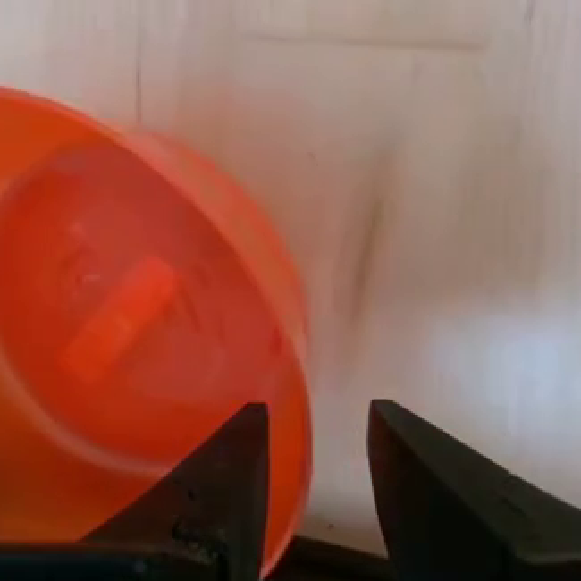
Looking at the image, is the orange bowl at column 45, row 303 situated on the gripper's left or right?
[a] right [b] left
[b]
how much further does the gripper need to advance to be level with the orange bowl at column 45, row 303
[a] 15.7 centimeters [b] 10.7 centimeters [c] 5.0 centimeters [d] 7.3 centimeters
[c]
